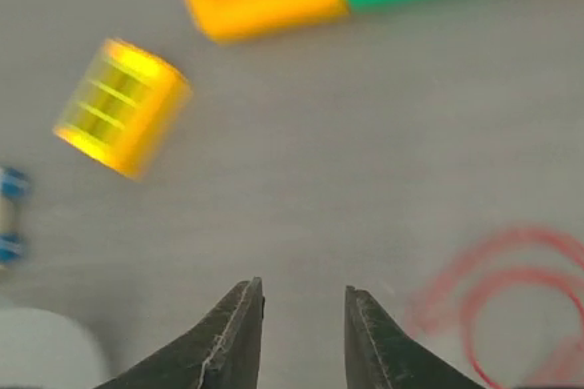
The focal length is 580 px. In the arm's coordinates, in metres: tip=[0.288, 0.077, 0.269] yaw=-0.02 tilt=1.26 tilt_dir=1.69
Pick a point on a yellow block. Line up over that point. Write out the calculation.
Yellow block: at (121, 107)
Where the gripper would land: (460, 385)
Offset right in the image ≈ -0.261 m
Offset up in the image ≈ 0.236 m
Image right, in the arm's axes = (cos(yaw), sin(yaw)) = (cos(-0.02), sin(-0.02)) = (1.000, -0.020)
Image up, in the arm's axes = (-sin(yaw), cos(yaw)) = (0.020, 1.000)
Move = offset right · image right + offset up · image up = -0.261 · (1.000, -0.020) + 0.236 · (0.020, 1.000) = (-0.256, 0.241) m
New position = tip + move = (0.288, 0.077) + (-0.256, 0.241) = (0.032, 0.318) m
Distance to move = √((-0.256)² + 0.241²) = 0.352 m
Lined up before the move (within 0.02 m)? 0.352 ≥ 0.02, so no
